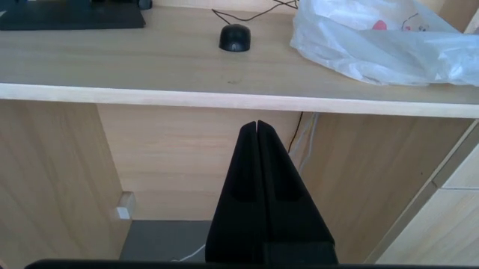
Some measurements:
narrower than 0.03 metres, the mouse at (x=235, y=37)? no
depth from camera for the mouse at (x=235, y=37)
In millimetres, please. roughly 380 millimetres
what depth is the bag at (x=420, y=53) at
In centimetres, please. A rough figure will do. roughly 25 centimetres
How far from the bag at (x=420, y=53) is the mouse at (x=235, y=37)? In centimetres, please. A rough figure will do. roughly 24 centimetres
